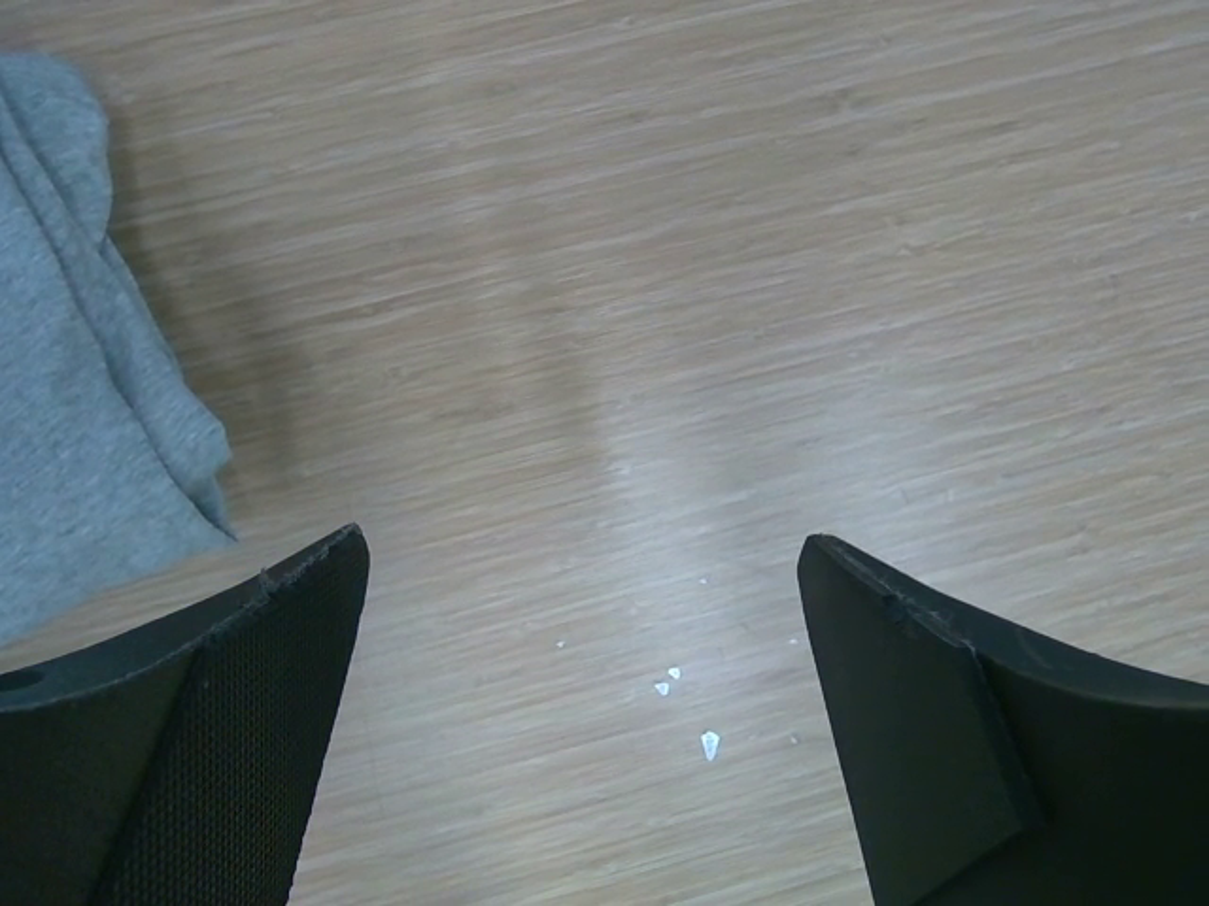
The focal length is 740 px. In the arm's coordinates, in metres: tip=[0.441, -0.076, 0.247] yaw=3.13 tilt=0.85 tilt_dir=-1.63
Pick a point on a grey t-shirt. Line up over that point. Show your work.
Grey t-shirt: at (85, 397)
Where the gripper would land: (564, 478)
Gap right in the image ≈ -0.179 m
Gap up in the image ≈ 0.035 m
Image right, in the arm's axes = (cos(yaw), sin(yaw)) = (cos(3.13), sin(3.13)) = (-1.000, 0.012)
Image up, in the arm's axes = (-sin(yaw), cos(yaw)) = (-0.012, -1.000)
Move = gap right × image right + gap up × image up = -0.179 × (-1.000, 0.012) + 0.035 × (-0.012, -1.000) = (0.179, -0.037) m
Target = tip + move = (0.441, -0.076) + (0.179, -0.037) = (0.620, -0.113) m
Length of the move = √(0.179² + (-0.037)²) = 0.183 m
Already lined up (within 0.02 m)? 0.183 ≥ 0.02, so no
